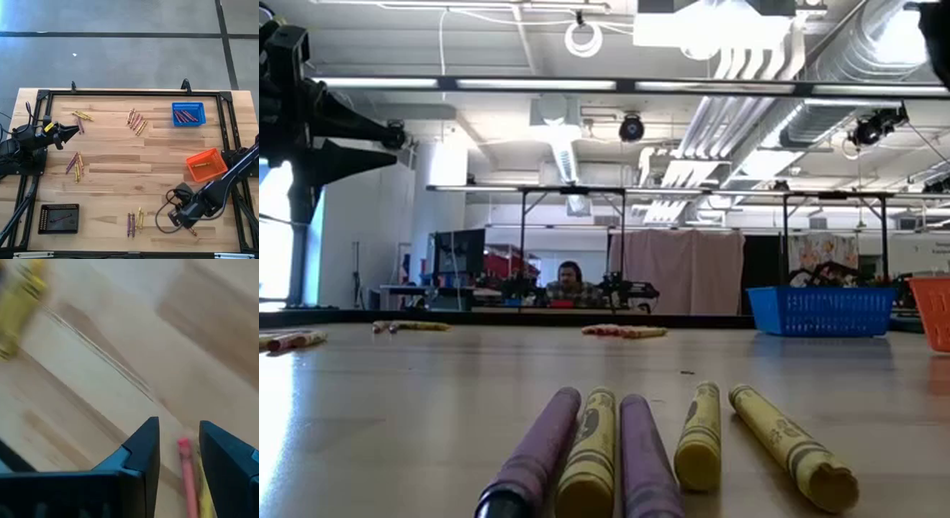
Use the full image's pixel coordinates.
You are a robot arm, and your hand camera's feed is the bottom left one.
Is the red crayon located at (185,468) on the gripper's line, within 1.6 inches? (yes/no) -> no
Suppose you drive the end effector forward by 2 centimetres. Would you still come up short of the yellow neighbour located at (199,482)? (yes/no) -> yes
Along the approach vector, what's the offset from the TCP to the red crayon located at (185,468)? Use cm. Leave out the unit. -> 4.6
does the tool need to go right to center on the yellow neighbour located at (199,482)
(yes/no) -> yes
